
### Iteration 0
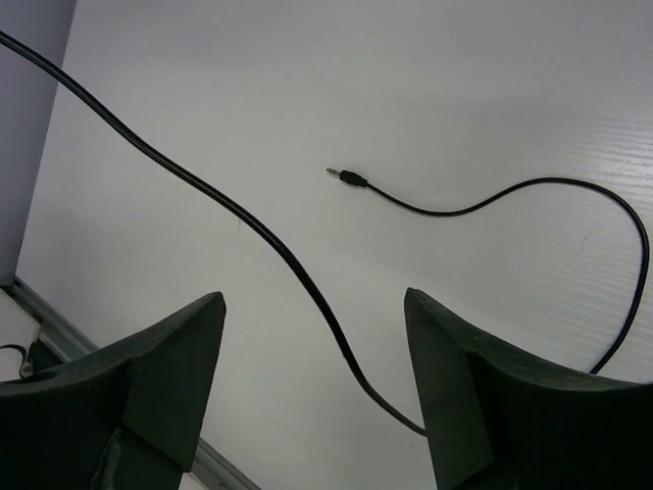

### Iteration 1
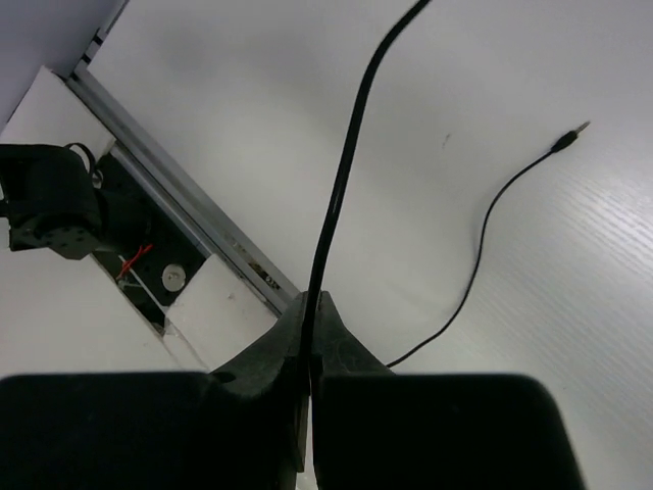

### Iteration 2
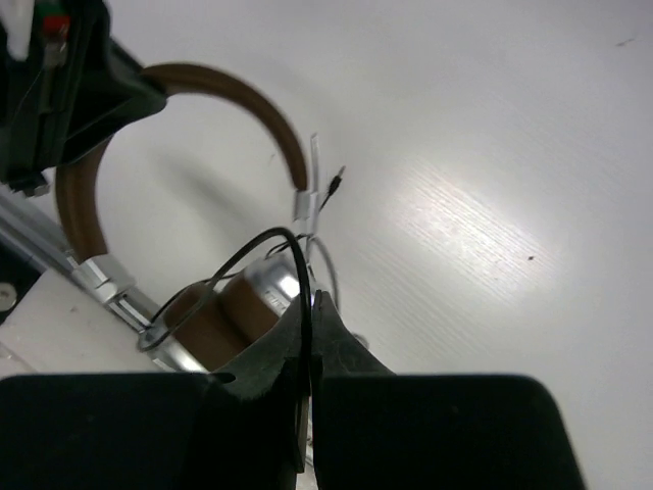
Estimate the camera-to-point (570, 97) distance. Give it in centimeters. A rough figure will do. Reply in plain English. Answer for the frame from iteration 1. 30cm from the camera.
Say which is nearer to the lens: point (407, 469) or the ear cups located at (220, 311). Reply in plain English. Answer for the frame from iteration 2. Closer: point (407, 469)
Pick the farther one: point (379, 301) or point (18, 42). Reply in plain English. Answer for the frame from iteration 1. Point (18, 42) sits farther back.
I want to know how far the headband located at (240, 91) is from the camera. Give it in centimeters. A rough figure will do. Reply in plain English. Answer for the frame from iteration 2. Its depth is about 23cm.
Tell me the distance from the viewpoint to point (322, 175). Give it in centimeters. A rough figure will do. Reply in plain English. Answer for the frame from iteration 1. 38cm or so.
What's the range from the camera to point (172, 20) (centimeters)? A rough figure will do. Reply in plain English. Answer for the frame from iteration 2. The depth is 42cm.
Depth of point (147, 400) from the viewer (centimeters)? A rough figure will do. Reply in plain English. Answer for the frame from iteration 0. It's about 8cm away.
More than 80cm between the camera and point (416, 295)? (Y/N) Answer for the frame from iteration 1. N
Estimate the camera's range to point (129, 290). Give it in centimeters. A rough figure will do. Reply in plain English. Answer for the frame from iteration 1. That's 46cm.
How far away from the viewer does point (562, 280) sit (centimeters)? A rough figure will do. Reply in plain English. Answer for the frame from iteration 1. Roughly 30cm from the viewpoint.
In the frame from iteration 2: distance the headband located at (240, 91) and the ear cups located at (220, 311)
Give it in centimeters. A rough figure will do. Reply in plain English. Looks like 13cm.
